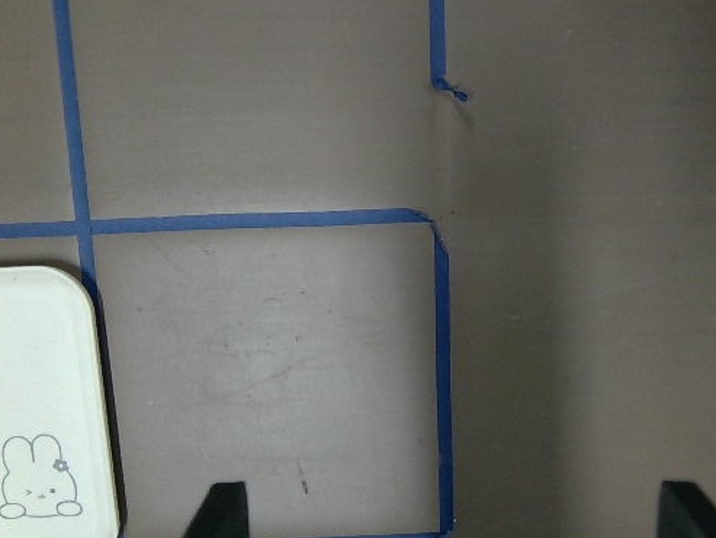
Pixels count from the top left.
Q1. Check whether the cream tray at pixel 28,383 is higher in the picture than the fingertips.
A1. Yes.

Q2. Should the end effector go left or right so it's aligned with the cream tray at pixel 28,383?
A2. left

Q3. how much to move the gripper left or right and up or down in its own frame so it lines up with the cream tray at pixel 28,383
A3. It's 278 mm to the left and 67 mm down in the gripper's frame.

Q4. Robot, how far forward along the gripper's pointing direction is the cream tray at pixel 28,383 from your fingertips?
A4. Something like 299 mm.

